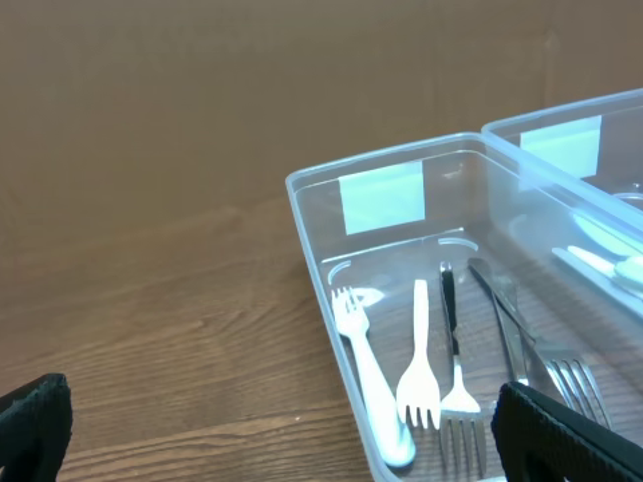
In this wrist-cam shot, is the white label seen at 381,200 on the left or the right side of the fingers? The white label seen at 381,200? right.
What's the along-axis gap between the gripper tips and the white label seen at 381,200? (Unit: cm) 32.5 cm.
